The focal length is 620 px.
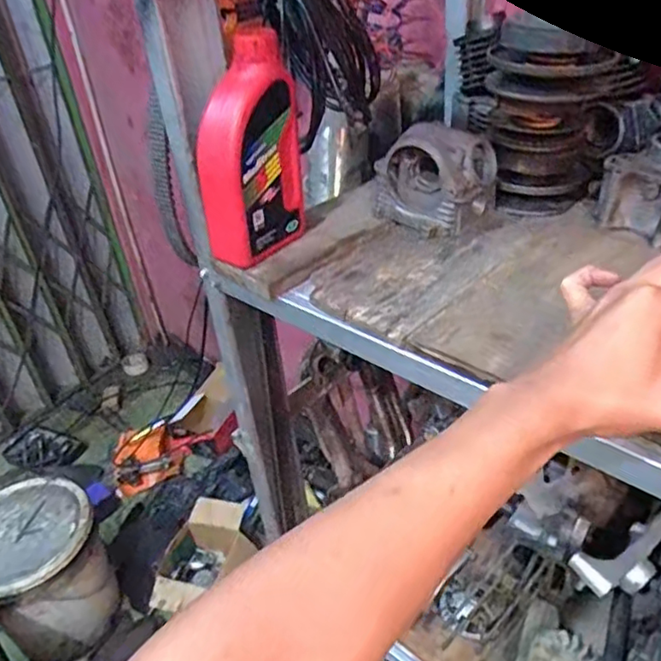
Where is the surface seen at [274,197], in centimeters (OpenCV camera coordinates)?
(-5.9, -14.1, 65.3)

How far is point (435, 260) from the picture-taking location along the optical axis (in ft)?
2.233

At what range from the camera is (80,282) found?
1.995m

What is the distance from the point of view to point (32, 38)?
1.603 m

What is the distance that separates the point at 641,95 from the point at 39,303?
1.723m

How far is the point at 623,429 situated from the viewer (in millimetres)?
344

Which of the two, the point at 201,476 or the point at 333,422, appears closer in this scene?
the point at 333,422

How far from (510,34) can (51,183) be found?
1.484 metres

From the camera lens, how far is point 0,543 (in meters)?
1.342

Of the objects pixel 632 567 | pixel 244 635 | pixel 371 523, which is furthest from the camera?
pixel 632 567

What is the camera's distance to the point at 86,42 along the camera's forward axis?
5.164 ft

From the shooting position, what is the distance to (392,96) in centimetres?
98.8

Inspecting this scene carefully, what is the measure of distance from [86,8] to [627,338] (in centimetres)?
163.5

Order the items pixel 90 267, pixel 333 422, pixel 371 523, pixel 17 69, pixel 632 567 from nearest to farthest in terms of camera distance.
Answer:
pixel 371 523, pixel 632 567, pixel 333 422, pixel 17 69, pixel 90 267

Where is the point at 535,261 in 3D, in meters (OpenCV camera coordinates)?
(0.217, -0.073, 0.653)

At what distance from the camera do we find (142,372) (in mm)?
2327

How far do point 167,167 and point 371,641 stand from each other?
523 mm

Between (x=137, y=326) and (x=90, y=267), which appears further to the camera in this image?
(x=137, y=326)

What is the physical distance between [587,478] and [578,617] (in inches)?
8.16

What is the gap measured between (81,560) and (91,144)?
112.2 centimetres

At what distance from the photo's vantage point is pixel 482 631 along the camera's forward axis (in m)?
0.889

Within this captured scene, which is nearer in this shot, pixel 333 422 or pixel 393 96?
pixel 393 96

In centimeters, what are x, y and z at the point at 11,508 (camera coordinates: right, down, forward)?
(-71.6, 39.9, 138.3)
